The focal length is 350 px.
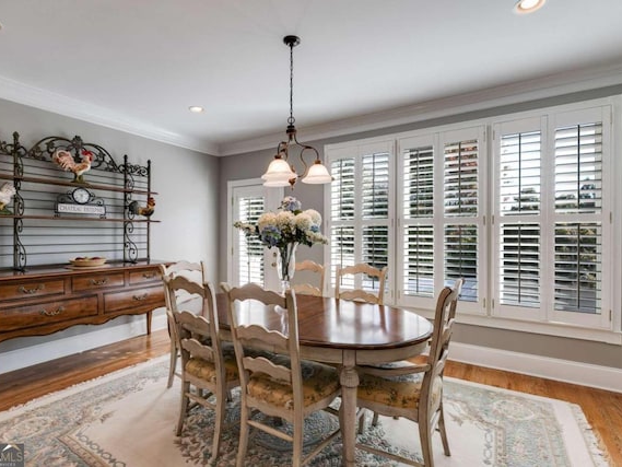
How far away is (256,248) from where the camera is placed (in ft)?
16.8

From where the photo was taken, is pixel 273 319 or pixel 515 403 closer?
pixel 273 319

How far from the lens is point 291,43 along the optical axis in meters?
2.47

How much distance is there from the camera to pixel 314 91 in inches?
133

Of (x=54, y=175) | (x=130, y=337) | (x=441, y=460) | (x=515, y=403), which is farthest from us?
(x=130, y=337)

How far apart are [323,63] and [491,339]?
119 inches

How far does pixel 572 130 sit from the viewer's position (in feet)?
10.00

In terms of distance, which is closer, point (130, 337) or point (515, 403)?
point (515, 403)

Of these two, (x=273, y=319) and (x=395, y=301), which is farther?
(x=395, y=301)

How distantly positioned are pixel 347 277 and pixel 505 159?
208 cm

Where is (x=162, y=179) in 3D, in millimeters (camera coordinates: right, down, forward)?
(-2004, -721, 4602)

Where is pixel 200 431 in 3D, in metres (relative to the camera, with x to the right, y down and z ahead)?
(-0.72, 1.29, 2.24)

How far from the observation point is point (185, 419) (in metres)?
2.37

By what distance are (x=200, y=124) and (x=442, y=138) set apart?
289 cm

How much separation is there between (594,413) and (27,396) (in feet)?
14.1

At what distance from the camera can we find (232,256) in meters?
5.34

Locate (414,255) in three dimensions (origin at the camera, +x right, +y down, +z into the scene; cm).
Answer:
(113, 24, 378)

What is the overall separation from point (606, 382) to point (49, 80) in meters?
5.53

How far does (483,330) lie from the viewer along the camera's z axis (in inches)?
137

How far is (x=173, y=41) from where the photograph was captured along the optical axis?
2.48 meters

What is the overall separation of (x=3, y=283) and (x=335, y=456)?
2779mm

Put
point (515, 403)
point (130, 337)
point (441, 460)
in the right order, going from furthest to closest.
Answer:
point (130, 337)
point (515, 403)
point (441, 460)

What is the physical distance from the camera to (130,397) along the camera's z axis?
2701mm
